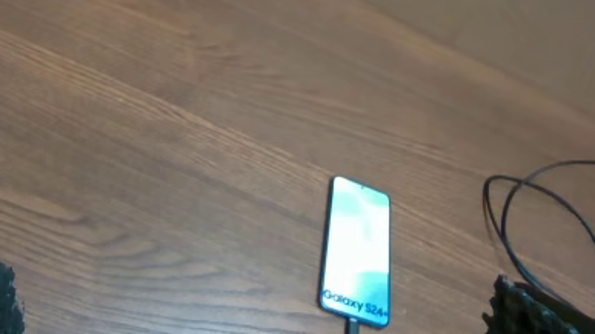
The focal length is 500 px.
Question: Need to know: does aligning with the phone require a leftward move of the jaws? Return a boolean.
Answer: false

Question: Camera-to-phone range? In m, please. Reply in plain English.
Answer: Depth: 0.502 m.

